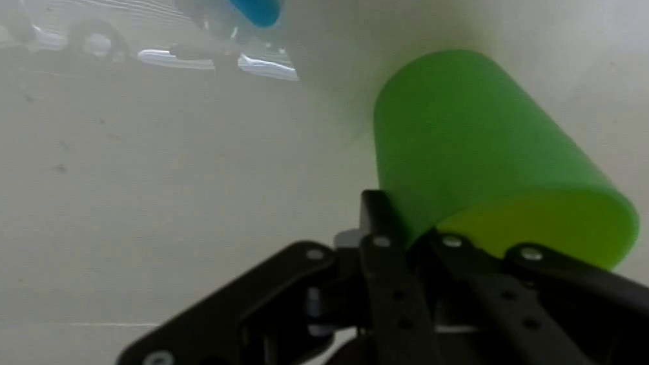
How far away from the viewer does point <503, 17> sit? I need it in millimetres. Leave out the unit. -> 197
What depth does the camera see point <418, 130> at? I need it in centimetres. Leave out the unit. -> 16
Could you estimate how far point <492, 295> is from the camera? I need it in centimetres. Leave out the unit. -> 10
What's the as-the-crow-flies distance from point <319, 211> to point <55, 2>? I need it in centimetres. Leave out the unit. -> 15
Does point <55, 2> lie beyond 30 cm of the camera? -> No.
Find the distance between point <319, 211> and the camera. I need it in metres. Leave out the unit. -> 0.24
